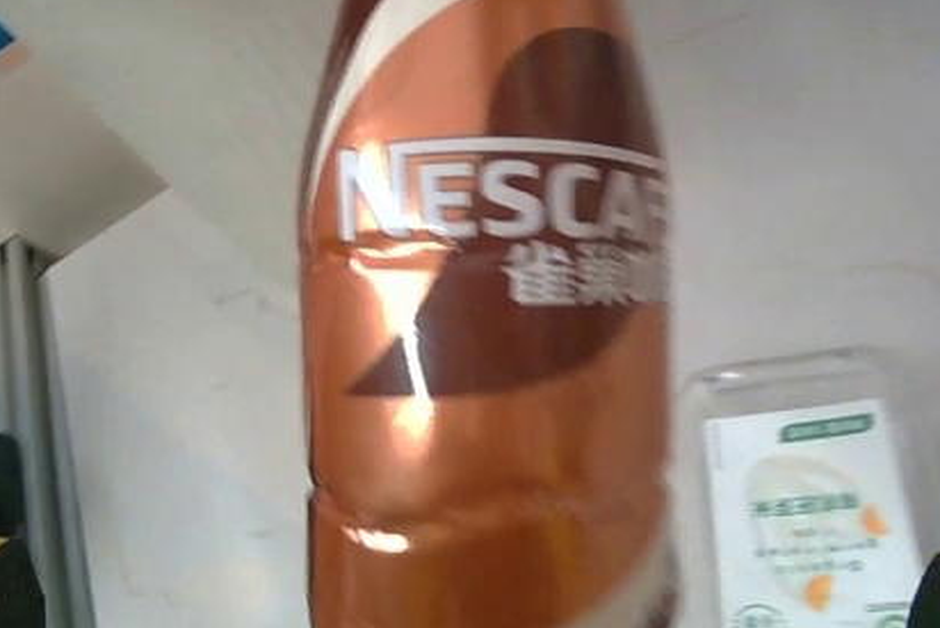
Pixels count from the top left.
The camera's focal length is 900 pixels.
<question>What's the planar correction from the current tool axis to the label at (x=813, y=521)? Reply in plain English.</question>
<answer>The alignment correction needed for the label at (x=813, y=521) in gripper coordinates is 11 centimeters to the right and 13 centimeters down.</answer>
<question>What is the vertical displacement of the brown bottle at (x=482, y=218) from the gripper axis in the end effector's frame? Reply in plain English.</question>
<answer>From the hand camera's perspective, the brown bottle at (x=482, y=218) is offset from the gripper centerline by 3 centimeters up.</answer>
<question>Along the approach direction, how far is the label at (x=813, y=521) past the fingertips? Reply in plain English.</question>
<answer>Depth-wise, along the approach, the label at (x=813, y=521) lies in front of the fingers by 15 centimeters.</answer>
